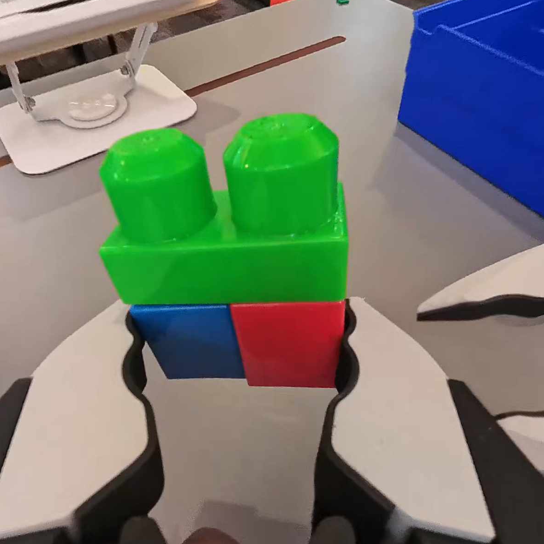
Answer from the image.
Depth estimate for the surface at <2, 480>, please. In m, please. It's about 0.06 meters away.
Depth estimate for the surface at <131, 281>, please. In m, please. It's about 0.10 meters away.
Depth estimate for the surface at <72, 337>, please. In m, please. It's about 0.10 meters away.
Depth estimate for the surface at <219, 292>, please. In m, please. It's about 0.10 meters away.
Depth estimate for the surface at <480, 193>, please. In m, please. It's about 0.40 meters away.
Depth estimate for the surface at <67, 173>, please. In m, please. It's about 0.41 meters away.
